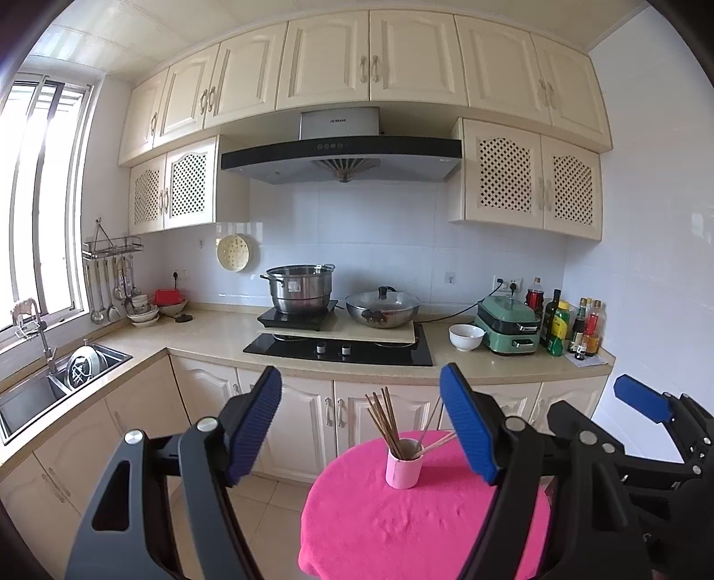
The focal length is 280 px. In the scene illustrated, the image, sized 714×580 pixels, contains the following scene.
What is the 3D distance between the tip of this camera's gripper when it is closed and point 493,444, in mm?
75

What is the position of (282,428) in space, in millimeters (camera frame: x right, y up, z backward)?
(-332, -559, -1064)

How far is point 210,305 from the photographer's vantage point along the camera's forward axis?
160.6 cm

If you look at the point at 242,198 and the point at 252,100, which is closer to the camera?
the point at 252,100

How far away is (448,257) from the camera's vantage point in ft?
4.461

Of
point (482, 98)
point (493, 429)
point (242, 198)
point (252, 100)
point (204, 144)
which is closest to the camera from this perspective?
point (493, 429)

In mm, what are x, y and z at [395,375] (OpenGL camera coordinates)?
(123, -265, -920)

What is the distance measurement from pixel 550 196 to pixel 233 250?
5.453ft

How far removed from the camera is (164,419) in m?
0.973

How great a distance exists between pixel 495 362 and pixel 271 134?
143.5 centimetres

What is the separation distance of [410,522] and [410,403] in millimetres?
524

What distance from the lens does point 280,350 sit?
109.1cm

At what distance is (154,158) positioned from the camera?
109.4 centimetres

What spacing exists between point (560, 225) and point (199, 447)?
4.391 feet

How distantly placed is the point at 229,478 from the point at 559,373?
45.64 inches

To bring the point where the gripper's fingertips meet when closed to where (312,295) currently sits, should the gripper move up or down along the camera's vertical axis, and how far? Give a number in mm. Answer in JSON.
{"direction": "up", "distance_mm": 50}

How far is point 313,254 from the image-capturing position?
1.449 meters

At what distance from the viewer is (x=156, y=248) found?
1.473 metres

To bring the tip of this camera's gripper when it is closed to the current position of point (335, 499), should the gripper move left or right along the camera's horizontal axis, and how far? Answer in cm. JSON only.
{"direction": "left", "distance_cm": 5.4}

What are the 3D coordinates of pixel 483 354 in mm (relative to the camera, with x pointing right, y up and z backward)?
(511, -232, -1040)

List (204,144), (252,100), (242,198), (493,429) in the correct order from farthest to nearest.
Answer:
(242,198), (204,144), (252,100), (493,429)

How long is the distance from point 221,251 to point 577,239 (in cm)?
201.9

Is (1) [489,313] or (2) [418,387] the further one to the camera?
(1) [489,313]

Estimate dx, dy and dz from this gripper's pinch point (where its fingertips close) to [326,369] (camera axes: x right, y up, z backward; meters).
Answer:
(-0.116, -0.218, -0.823)

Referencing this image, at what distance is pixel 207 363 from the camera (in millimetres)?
1026

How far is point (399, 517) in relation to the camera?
1.478ft
